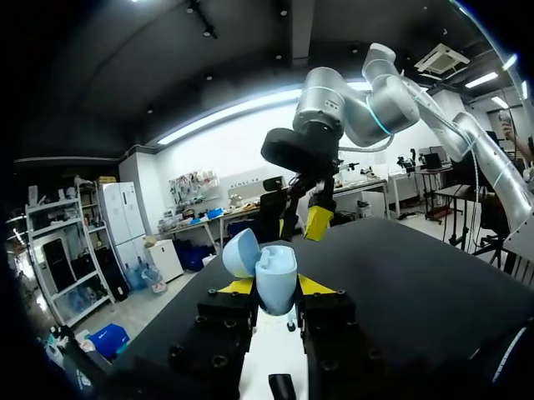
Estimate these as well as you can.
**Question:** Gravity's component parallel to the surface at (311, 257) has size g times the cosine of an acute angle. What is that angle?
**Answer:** Approximately 90 degrees.

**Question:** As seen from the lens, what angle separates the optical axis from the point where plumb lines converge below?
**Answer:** Approximately 86 degrees.

